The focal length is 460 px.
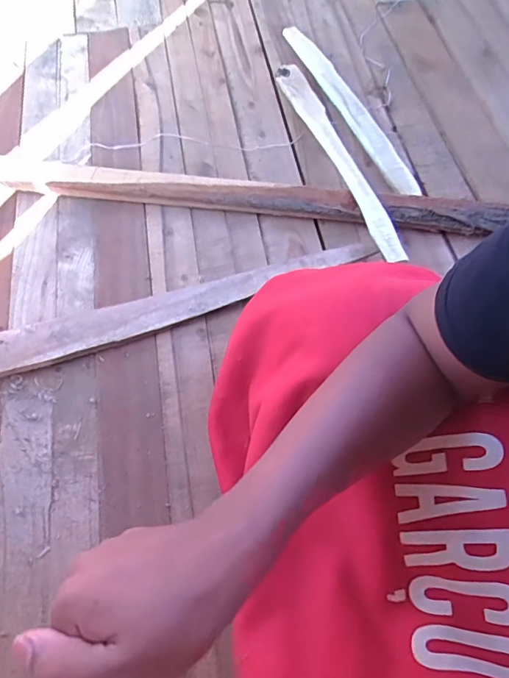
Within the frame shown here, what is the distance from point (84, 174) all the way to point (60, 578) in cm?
56.5

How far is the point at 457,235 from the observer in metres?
0.695

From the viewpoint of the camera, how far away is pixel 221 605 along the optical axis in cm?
23.8

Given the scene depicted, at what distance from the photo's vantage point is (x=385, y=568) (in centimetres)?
42.0

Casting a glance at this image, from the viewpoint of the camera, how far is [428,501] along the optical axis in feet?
1.319

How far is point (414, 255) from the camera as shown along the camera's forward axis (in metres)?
0.678

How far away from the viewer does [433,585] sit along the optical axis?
1.311 feet

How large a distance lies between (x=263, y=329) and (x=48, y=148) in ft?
1.778

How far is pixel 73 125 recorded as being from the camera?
0.818 metres

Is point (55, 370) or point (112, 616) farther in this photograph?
point (55, 370)

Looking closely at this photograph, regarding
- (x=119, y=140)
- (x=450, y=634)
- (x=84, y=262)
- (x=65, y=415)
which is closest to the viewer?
(x=450, y=634)

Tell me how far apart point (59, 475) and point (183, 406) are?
0.167m

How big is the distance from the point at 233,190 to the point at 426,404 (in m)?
0.477

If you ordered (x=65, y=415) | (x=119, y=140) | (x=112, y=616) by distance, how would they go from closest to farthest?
(x=112, y=616) → (x=65, y=415) → (x=119, y=140)

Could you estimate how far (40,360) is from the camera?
0.587m

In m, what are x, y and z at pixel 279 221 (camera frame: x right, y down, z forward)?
(0.039, -0.183, 0.715)

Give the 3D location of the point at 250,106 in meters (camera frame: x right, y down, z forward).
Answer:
(-0.007, -0.422, 0.832)

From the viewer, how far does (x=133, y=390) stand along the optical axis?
0.593m

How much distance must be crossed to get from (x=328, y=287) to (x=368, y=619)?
322 mm

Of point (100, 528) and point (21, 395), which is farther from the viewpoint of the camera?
point (21, 395)

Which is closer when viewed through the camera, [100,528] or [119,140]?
[100,528]

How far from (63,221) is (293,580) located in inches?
23.71

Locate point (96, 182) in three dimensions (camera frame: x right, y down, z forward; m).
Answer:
(-0.244, -0.243, 0.708)
